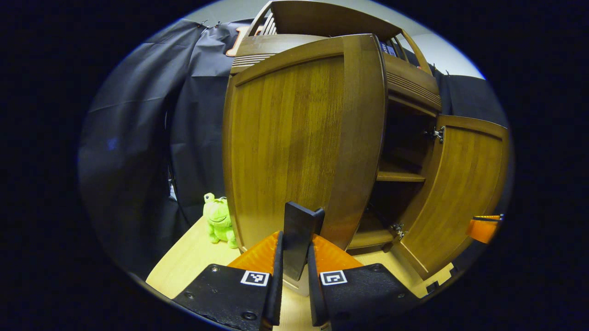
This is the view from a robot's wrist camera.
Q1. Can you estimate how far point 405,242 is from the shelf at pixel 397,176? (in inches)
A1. 11.0 in

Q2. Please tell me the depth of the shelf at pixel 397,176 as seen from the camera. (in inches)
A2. 11.5 in

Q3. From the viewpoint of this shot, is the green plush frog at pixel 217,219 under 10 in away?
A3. No

